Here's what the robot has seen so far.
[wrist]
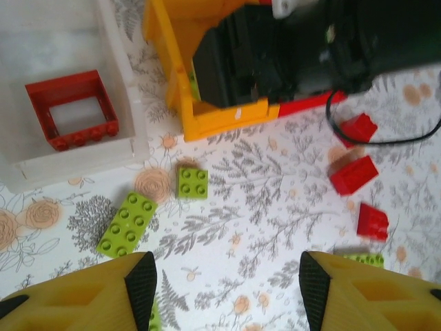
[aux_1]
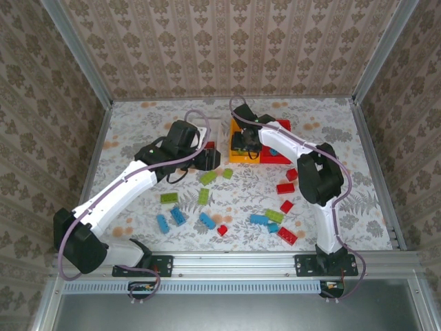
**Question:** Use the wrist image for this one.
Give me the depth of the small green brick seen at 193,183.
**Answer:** 29 cm.

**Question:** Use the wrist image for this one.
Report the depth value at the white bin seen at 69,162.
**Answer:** 23 cm.

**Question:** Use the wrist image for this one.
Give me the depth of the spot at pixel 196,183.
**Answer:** 29 cm.

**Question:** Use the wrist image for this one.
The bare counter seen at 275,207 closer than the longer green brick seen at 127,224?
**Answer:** No.

